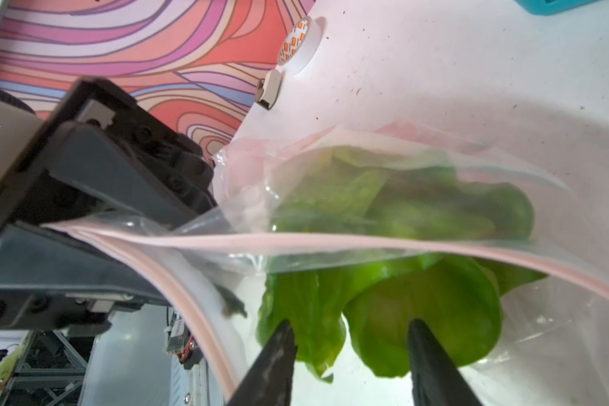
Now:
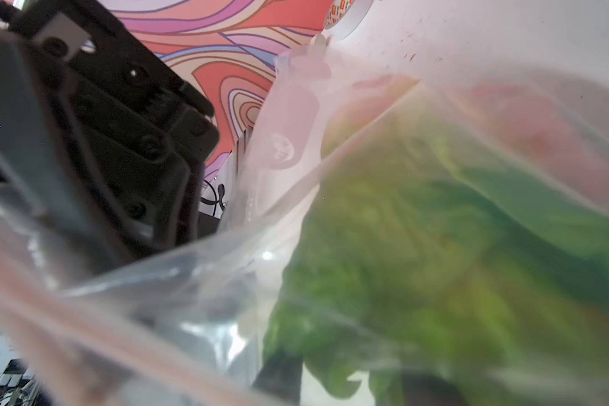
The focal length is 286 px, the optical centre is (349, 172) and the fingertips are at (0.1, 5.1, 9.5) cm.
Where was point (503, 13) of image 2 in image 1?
[426, 55]
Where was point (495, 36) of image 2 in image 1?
[421, 74]
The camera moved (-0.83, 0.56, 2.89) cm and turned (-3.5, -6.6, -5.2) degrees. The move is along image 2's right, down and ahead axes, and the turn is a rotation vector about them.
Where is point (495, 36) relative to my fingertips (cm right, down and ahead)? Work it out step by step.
In image 1: (421, 74)
Lens distortion: small
Corrected for the turn = (421, 74) rotated by (3.5, 6.6, 5.2) degrees = (469, 59)
Shift in x = 469 − 495 = -26 px
Pixels from centre = 469 − 349 = 120 px
Depth = (focal length × move right − pixels from centre × move ahead) / shift = (286 × (-0.83) − 120 × 2.89) / (-26) = (-237.38 − 346.8) / (-26) = -584.18 / (-26) = 22.5 cm
Right of the camera ≈ 11.5 cm
Down from the camera ≈ -10.0 cm
Offset = (right, down, depth) − fingertips = (11.5, -10.0, 22.5) − (0.1, 5.1, 9.5) = (11.4, -15.1, 13.0) cm
If I closed now, would that point be between the fingertips? no
